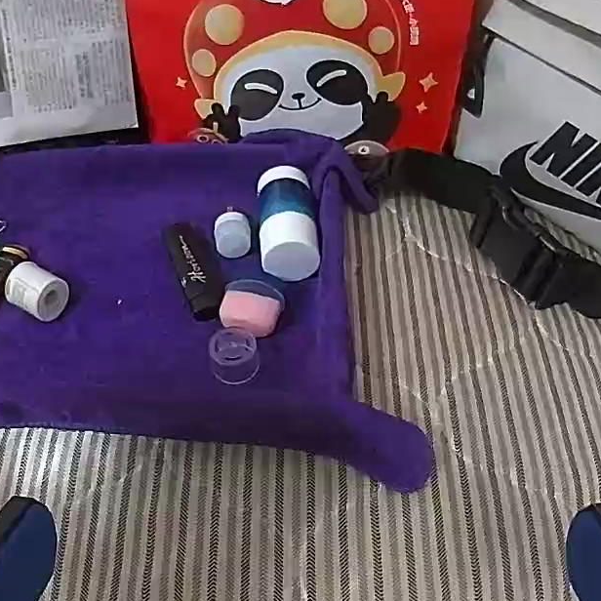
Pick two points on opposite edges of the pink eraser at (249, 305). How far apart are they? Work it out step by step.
Physical size ≈ 3.5 cm
Opposite edges: (224, 297), (280, 315)
Size in the image = √((280 − 224)² + (315 − 297)²) = 59 px
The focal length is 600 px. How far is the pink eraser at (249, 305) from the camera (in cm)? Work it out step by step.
Distance = focal length × physical size ÷ size in the image = 600 × 3.5 ÷ 59 = 35.6 cm
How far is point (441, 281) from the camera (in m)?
0.38
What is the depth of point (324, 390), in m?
0.29
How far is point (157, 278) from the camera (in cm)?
37.6
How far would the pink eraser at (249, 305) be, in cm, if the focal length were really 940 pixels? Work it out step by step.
Distance = focal length × physical size ÷ size in the image = 940 × 3.5 ÷ 59 = 55.8 cm
